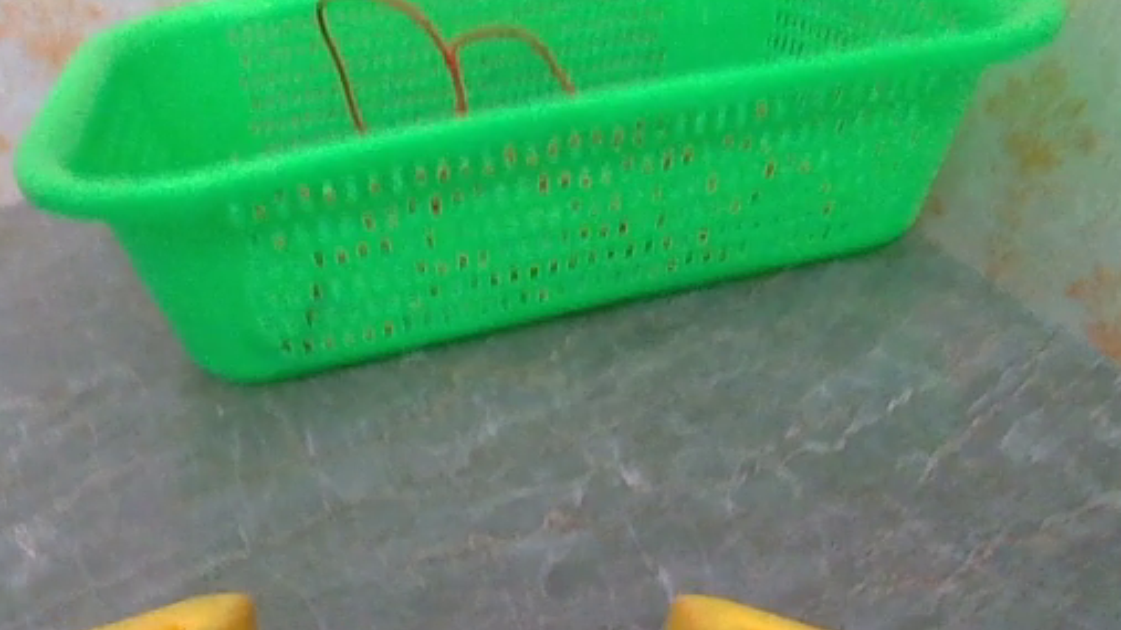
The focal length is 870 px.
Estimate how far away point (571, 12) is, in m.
0.50
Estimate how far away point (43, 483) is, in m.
0.29
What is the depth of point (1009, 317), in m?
0.31
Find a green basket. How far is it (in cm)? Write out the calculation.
Position in the image: (772, 76)
Endpoints: (103, 219), (1061, 17)
Size in the image = √((1061 − 103)² + (219 − 17)²) = 979 px
Physical size ≈ 31.6 cm
Distance = focal length × physical size / size in the image = 870 × 31.6 / 979 = 28.1 cm
